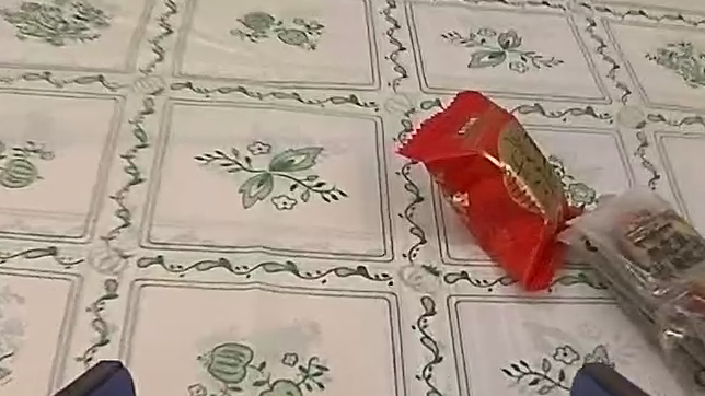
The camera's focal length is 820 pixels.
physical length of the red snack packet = 6.1 centimeters
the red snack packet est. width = 3.3 centimeters
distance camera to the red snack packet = 25.3 centimeters
